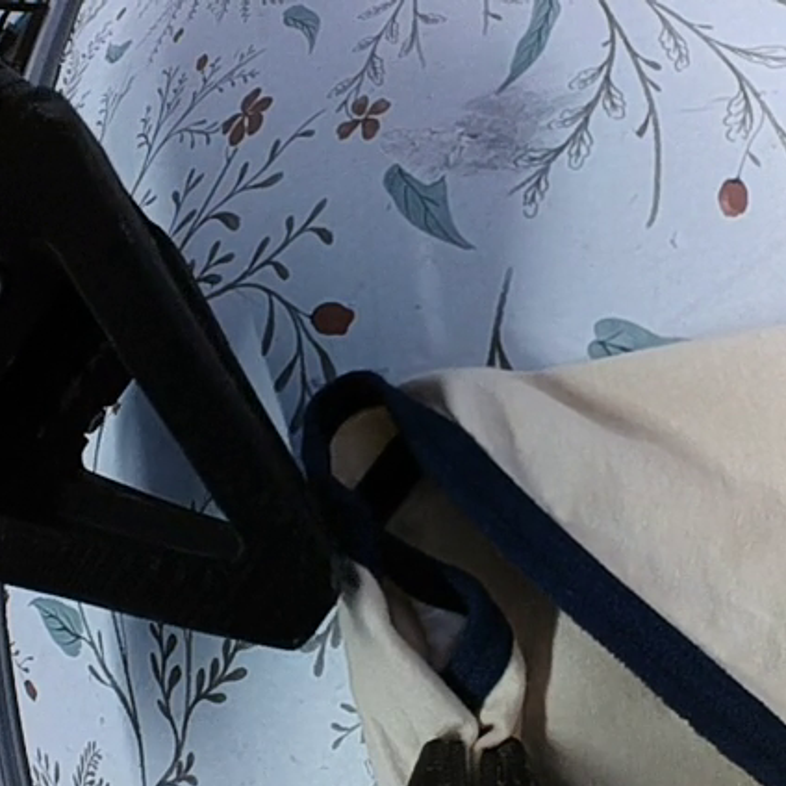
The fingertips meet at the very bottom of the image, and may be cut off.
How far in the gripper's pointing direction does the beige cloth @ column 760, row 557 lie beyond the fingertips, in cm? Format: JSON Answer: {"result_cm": 0.8}
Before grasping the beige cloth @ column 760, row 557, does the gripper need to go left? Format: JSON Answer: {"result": false}
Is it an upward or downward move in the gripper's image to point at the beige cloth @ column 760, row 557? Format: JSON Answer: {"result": "up"}
